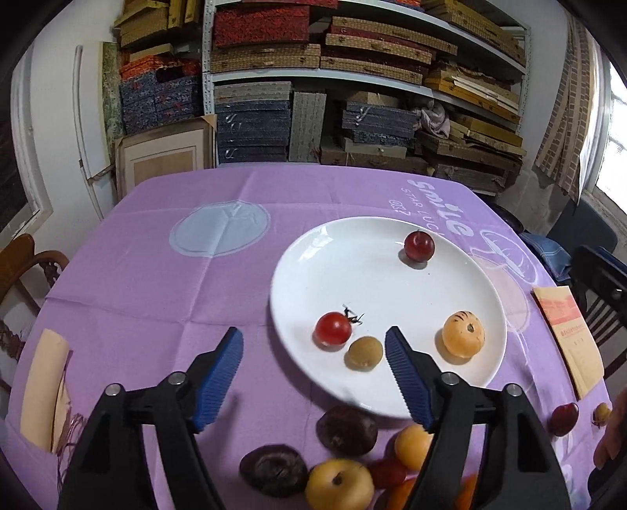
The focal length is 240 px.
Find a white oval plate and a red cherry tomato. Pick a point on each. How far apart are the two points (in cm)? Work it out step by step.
White oval plate: at (349, 263), depth ≈ 29.2 cm
Red cherry tomato: at (334, 328), depth ≈ 19.5 cm
Offset across the image ≈ 6.2 cm
Depth offset = 29.2 − 19.5 = 9.7 cm
Total distance = √(offset across the image² + depth offset²) = √(6.2² + 9.7²) = 11.5 cm
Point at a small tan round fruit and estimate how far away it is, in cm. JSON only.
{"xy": [462, 332], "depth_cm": 18.6}
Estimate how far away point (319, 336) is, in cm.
19.7
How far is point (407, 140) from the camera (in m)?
1.135
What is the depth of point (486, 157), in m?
1.034
